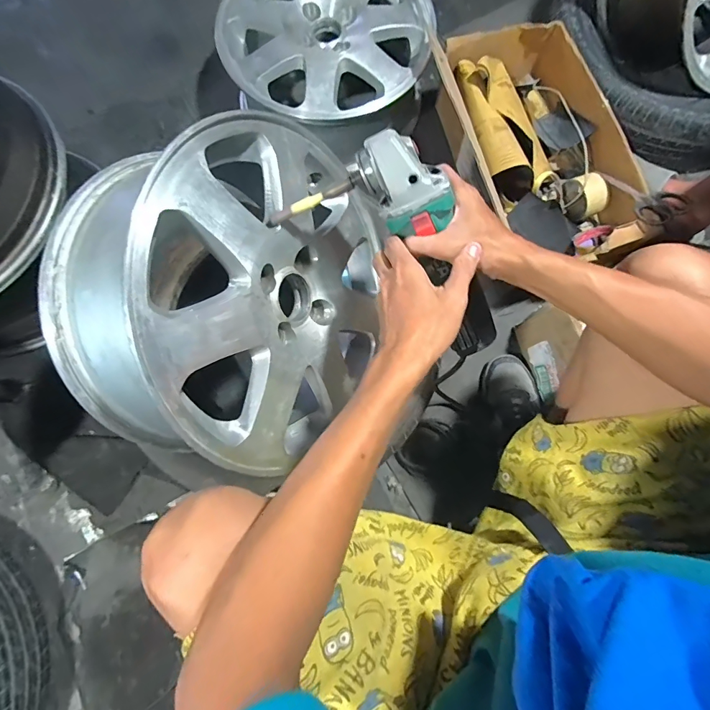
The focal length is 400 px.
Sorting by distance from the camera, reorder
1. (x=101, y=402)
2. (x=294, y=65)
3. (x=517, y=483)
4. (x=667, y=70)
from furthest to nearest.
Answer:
(x=667, y=70) > (x=294, y=65) > (x=517, y=483) > (x=101, y=402)

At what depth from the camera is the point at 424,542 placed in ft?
1.596

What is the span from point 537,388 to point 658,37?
2.517ft

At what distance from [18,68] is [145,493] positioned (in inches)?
43.10

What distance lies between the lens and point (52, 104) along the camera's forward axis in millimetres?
956

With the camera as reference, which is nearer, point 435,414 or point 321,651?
point 321,651

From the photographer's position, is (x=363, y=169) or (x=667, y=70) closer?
(x=363, y=169)

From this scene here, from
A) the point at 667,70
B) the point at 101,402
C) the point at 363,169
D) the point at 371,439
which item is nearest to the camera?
the point at 371,439

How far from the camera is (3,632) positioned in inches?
24.61

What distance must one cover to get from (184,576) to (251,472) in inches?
5.49

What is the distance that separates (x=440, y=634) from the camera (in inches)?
15.43

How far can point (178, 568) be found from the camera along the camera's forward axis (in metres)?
0.298

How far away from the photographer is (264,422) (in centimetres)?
43.9

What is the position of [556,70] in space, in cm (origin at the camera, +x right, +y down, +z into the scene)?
(41.3, -58.5, 77.8)

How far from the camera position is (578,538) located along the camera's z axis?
428 millimetres

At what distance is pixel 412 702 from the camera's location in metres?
0.346

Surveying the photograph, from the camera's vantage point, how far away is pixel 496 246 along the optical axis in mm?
385

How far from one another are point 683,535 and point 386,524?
0.291 metres

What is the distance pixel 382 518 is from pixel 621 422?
27.9 centimetres

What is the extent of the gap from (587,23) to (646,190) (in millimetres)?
380

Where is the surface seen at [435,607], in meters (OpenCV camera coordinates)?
(0.078, 0.245, 0.413)

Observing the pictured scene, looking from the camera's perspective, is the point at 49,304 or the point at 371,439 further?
the point at 49,304

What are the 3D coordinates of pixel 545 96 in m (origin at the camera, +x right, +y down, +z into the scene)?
(0.421, -0.574, 0.845)
